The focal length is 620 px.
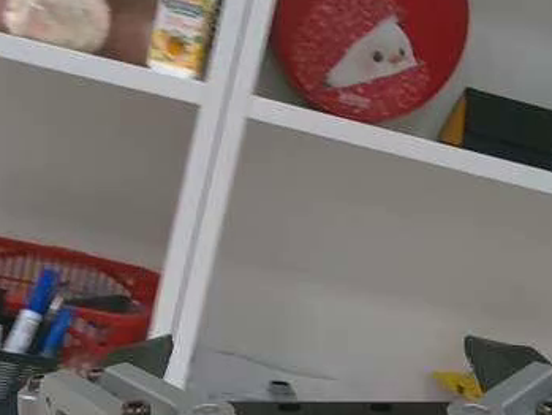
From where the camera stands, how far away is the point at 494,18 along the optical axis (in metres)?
0.744

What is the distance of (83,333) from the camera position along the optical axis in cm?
58.4

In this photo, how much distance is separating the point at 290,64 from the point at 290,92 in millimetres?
49

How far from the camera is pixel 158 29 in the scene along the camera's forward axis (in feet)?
1.746

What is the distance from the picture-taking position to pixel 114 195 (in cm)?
75.3

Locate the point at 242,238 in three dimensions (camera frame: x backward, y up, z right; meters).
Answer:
(-0.780, -0.039, -0.041)

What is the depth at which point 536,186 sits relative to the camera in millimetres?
535

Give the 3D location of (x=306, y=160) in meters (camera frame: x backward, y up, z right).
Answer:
(-0.766, 0.058, 0.038)

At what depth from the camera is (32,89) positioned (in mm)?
725

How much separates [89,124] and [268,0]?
33.2cm

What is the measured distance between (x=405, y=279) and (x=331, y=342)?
0.128 metres

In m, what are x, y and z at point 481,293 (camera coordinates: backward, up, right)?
(-0.810, -0.114, 0.273)

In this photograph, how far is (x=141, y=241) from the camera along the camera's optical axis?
765mm

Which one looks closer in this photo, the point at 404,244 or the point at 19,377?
the point at 19,377

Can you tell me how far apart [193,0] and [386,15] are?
23.6cm

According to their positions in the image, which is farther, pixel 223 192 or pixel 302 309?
pixel 302 309

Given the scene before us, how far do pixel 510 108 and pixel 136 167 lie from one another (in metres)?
0.437

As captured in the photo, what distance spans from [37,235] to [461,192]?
0.530 meters

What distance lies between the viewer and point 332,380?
0.810 metres

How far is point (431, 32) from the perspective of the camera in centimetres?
67.0

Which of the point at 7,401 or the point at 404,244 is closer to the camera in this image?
the point at 7,401
